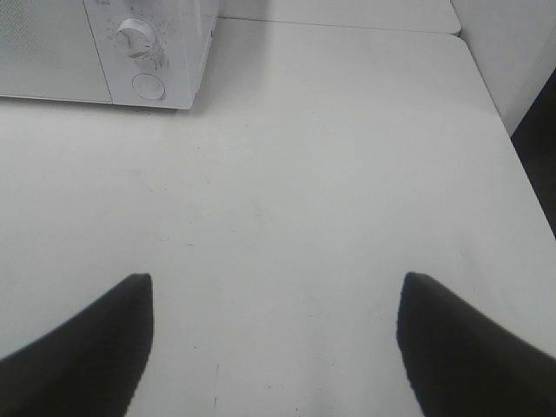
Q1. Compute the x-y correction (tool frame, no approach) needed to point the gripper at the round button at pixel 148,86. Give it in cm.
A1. 13.8 to the left, 0.8 up

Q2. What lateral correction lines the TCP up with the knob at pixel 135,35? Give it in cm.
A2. 13.0 to the left

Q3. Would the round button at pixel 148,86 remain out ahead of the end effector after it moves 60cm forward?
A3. no

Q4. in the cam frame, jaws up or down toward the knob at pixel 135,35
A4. up

